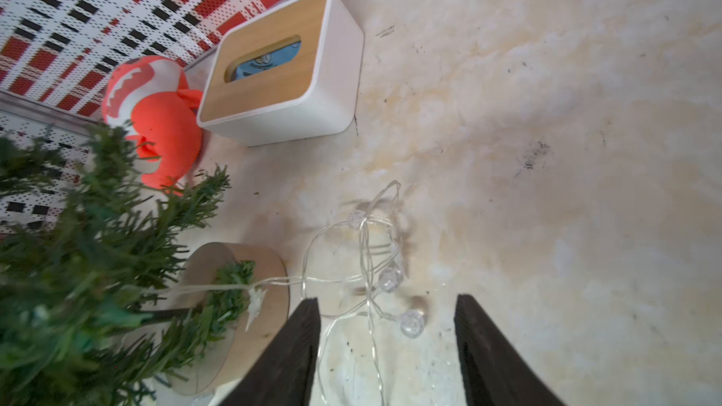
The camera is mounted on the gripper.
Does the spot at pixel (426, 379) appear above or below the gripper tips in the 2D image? below
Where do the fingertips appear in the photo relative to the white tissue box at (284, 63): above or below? below
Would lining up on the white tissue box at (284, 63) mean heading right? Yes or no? no
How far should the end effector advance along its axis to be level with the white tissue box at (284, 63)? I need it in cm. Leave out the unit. 22.2
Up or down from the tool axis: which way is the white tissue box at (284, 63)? up
